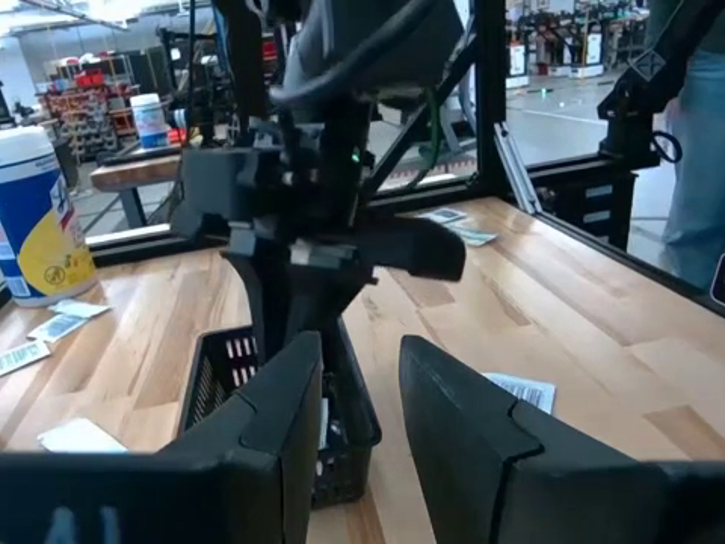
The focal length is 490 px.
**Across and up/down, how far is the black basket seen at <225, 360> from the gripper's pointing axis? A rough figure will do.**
left: 9 centimeters, down: 14 centimeters

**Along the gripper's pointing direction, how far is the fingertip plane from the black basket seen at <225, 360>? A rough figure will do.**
approximately 24 centimeters

